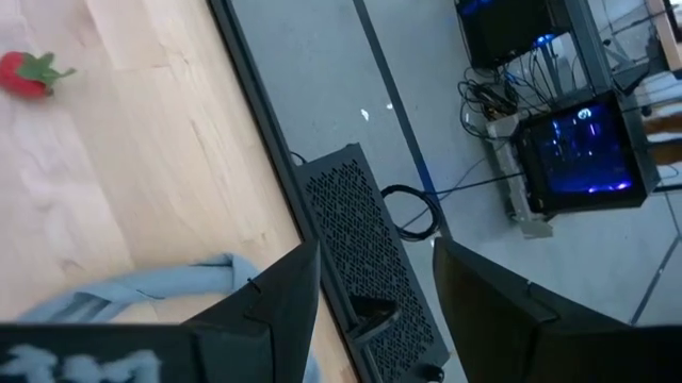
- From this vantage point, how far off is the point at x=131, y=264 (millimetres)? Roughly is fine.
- The range from the camera to the point at x=131, y=264 is 306 mm.
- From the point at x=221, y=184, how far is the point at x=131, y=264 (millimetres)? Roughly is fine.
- Measured in 3D, the distance from the point at x=221, y=184 to the point at x=131, y=264 is 110 mm.
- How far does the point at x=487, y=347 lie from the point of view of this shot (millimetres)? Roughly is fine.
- As far as I can tell, the point at x=487, y=347 is 73 mm from the camera.
